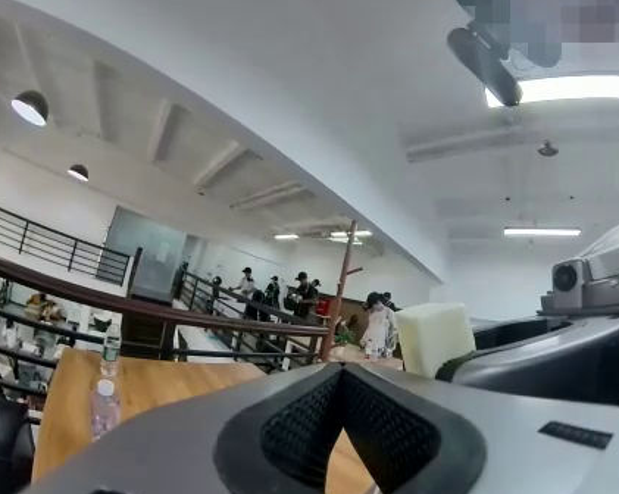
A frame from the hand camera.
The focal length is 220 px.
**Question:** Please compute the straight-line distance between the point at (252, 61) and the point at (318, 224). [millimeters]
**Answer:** ~4519 mm.

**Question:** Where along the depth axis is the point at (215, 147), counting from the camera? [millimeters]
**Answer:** ~4192 mm.

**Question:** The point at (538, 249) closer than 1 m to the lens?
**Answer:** No.

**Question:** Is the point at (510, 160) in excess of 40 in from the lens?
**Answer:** Yes.

